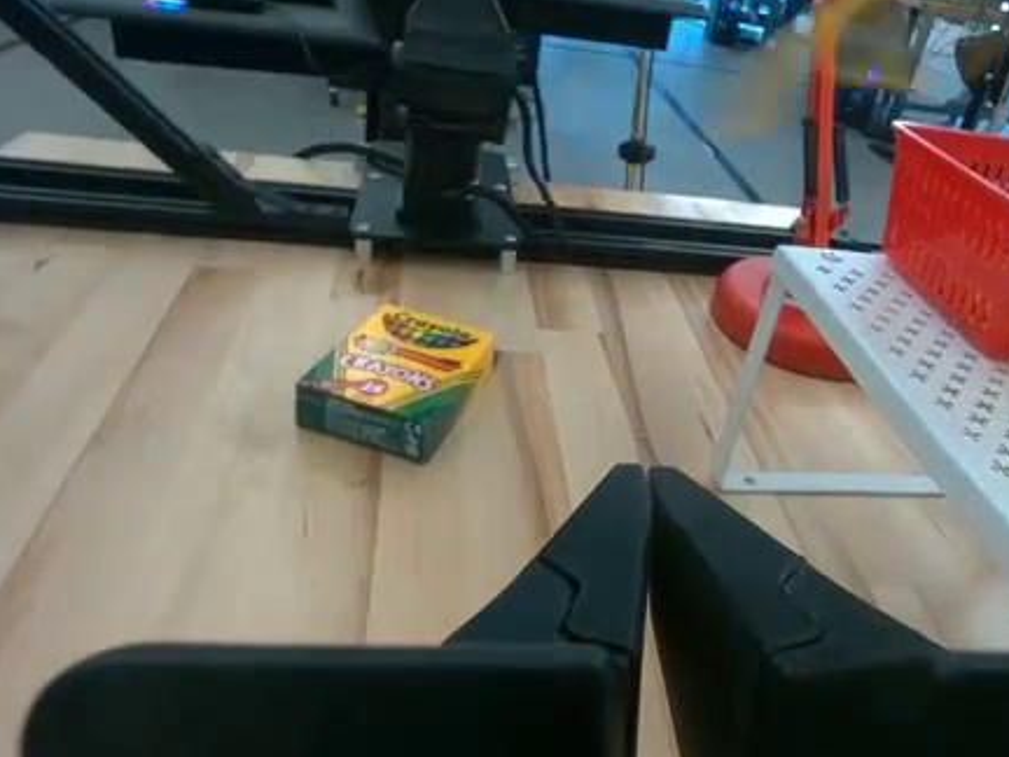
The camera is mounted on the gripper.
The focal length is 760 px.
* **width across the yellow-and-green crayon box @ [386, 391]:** 7.9cm
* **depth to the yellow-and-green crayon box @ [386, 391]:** 38.6cm
